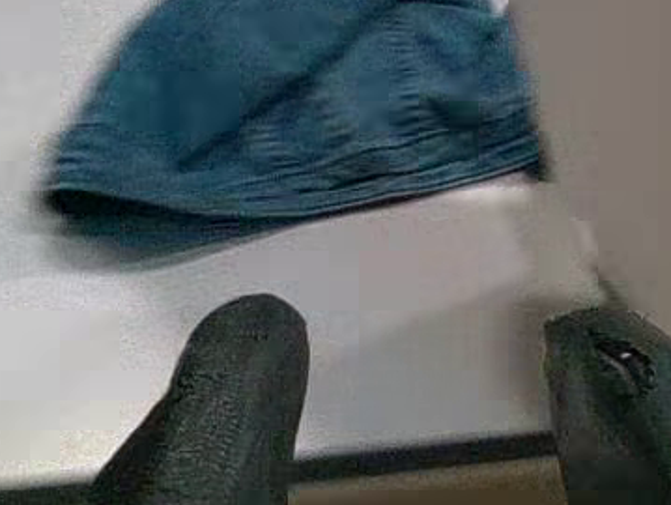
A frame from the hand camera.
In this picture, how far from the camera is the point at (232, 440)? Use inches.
2.6
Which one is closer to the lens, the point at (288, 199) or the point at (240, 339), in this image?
point at (240, 339)
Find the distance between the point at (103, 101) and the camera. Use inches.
13.5
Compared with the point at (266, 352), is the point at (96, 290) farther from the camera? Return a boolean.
true
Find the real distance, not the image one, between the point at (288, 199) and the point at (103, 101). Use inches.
3.6
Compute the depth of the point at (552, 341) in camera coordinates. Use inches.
3.7
